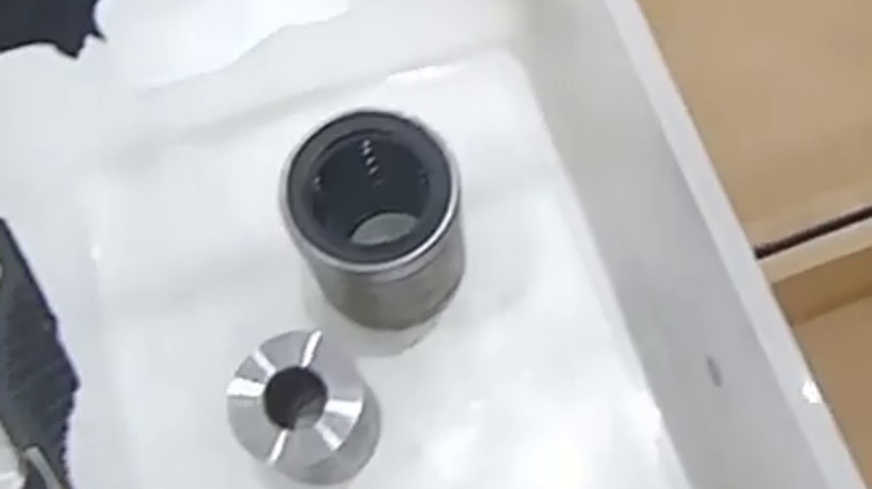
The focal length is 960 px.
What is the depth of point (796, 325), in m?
0.325
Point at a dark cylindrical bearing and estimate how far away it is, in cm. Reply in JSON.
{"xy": [369, 183], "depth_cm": 30.5}
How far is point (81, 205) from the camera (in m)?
0.336
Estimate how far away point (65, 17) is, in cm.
27.6
